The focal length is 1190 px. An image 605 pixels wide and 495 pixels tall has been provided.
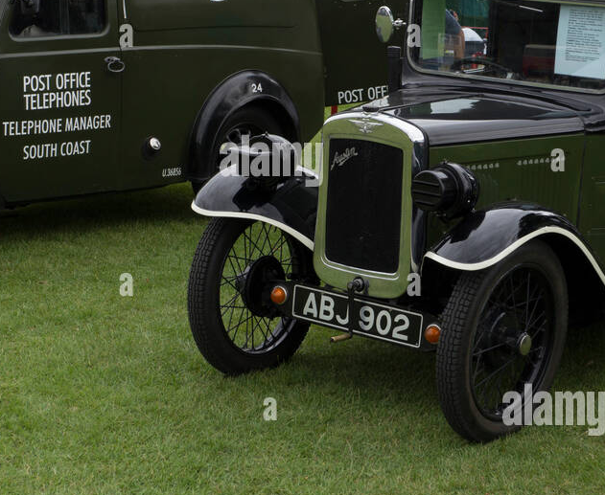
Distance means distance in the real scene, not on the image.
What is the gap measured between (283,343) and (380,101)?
1315 mm

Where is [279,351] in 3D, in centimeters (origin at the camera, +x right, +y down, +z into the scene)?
(-12, 53, 608)

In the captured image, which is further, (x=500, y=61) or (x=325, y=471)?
(x=500, y=61)

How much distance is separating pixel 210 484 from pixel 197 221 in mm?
4429

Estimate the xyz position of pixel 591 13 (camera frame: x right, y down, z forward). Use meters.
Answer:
(1.38, -1.12, 5.71)

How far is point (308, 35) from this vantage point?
31.1ft

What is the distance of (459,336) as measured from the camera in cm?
489

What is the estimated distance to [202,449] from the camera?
508 centimetres

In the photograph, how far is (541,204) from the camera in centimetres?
551

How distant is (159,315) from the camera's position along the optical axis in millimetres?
6834

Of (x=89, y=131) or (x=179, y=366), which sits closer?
(x=179, y=366)

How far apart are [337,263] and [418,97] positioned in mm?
1072

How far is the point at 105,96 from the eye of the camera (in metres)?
8.19

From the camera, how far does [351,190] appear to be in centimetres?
534

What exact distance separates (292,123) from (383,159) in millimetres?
4201

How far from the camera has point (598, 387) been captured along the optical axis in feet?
19.4

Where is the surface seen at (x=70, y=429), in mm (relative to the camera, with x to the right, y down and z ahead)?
(-1021, 801, 5248)

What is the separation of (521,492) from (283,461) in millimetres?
970

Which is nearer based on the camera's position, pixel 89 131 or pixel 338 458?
pixel 338 458

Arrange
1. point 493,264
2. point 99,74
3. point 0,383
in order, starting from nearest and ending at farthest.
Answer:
point 493,264 → point 0,383 → point 99,74

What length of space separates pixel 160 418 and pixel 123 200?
4.50 m

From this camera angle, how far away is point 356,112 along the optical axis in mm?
5354

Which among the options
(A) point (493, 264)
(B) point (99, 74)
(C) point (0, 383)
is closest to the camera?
(A) point (493, 264)
